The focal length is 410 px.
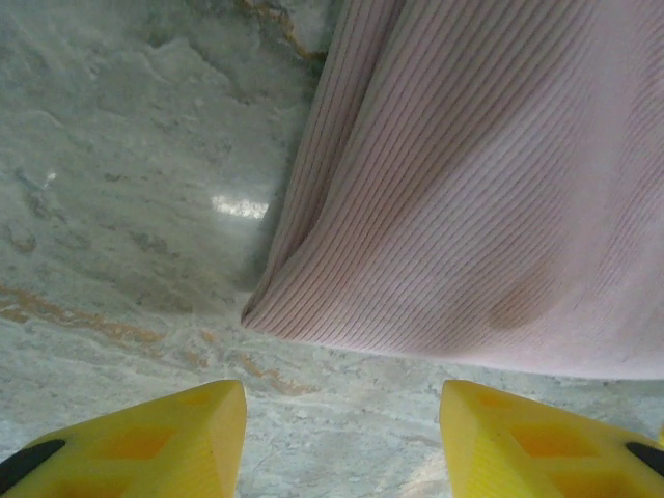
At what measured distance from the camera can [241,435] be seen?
0.294ft

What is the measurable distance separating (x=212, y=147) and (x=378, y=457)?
152mm

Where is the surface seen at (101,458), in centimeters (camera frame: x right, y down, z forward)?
(-3.5, 3.1, 6.0)

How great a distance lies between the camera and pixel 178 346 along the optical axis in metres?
0.107

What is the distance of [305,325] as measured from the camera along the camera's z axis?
9.1cm

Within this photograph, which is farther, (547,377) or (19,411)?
(547,377)

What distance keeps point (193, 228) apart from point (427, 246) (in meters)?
0.050

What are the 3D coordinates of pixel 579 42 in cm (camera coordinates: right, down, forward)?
(4.1, -3.5, 6.7)

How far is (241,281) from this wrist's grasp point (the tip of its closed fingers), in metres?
0.037

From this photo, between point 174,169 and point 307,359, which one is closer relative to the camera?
point 174,169

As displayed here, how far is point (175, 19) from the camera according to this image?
64 millimetres

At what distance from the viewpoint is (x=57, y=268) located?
3.36 inches

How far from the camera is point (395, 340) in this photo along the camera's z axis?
0.099 meters

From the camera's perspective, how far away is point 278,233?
0.288 feet

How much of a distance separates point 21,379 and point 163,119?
0.263 feet

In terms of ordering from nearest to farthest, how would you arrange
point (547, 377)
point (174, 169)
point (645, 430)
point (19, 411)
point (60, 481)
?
point (60, 481), point (174, 169), point (19, 411), point (547, 377), point (645, 430)

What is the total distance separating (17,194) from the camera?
0.074 meters

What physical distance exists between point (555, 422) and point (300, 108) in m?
0.072

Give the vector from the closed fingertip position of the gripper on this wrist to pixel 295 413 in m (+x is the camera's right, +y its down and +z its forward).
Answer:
(-0.016, 0.021, 0.046)

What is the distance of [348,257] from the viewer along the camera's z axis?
85 mm

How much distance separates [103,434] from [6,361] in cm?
5.2

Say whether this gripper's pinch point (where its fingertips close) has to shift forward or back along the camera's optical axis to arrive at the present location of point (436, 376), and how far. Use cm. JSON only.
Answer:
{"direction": "forward", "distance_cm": 5.2}

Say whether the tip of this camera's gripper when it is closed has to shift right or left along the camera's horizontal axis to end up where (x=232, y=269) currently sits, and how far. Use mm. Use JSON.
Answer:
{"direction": "left", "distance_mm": 26}

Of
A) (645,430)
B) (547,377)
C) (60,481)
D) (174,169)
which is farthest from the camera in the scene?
(645,430)

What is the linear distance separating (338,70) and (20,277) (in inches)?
3.07

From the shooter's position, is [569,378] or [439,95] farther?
[569,378]

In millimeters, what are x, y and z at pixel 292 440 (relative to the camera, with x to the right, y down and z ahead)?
(-17, 71, 150)
